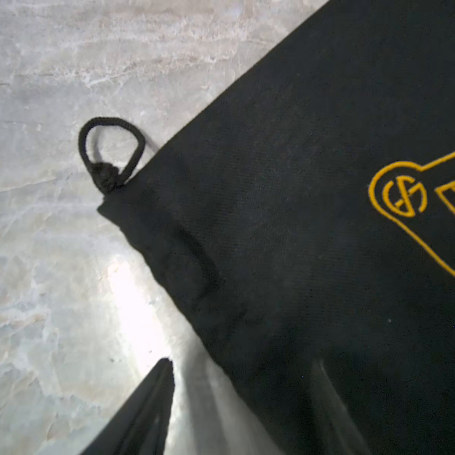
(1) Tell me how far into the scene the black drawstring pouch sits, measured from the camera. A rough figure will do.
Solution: 0.11 m.
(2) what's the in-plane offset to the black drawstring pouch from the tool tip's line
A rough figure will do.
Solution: Right 0.05 m, up 0.04 m.
